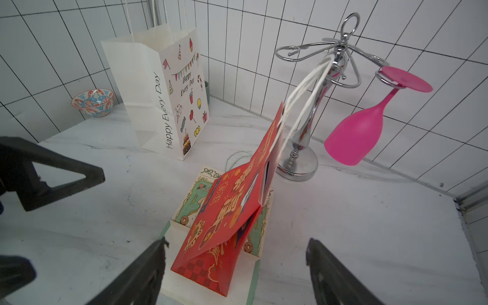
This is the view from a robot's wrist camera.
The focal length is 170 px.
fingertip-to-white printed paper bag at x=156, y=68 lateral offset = left 16.0 centimeters
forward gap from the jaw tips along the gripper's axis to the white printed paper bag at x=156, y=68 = 30.2 centimeters
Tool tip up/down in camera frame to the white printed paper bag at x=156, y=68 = up
